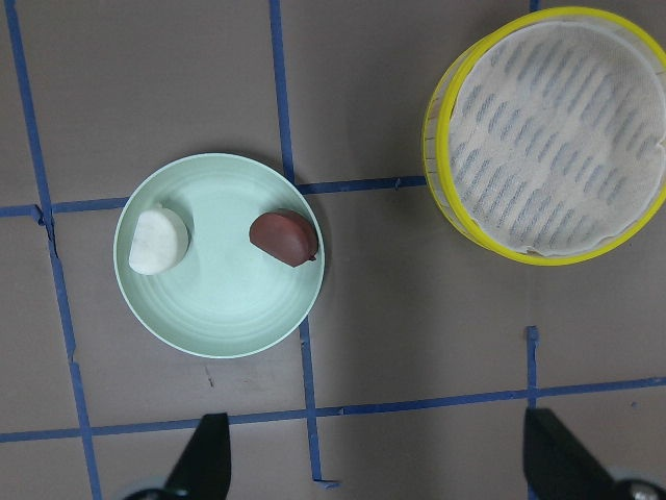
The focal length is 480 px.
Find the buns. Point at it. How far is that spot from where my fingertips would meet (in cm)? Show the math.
Where the fingertips would meet: at (373, 425), depth ~ 16.0 cm
Buns: at (283, 235), depth ~ 44.1 cm
Forward = object depth - fingertip depth = 44.1 - 16.0 = 28.1 cm
Right of the fingertips ~ -6.0 cm
Down from the fingertips ~ -7.2 cm
Distance = sqrt(forward**2 + right**2 + down**2) = sqrt(28.1**2 + (-6.0)**2 + (-7.2)**2) = 29.6 cm
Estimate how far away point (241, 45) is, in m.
0.455
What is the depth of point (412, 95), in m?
0.468
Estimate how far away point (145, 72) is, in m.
0.455
